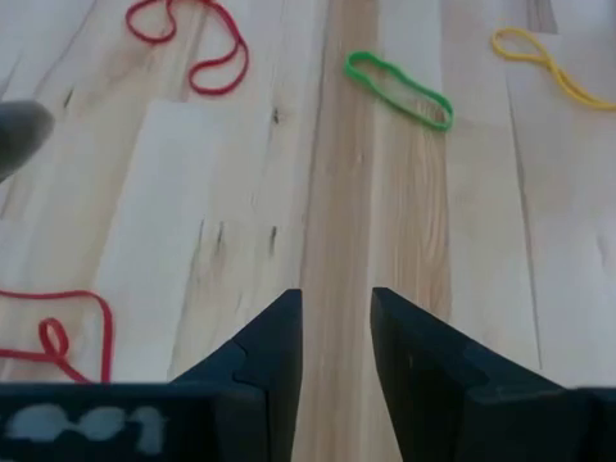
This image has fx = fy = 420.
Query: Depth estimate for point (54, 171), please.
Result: 21cm, roughly.
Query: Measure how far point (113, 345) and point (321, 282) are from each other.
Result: I get 10cm.
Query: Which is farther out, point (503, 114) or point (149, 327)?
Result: It would be point (503, 114).
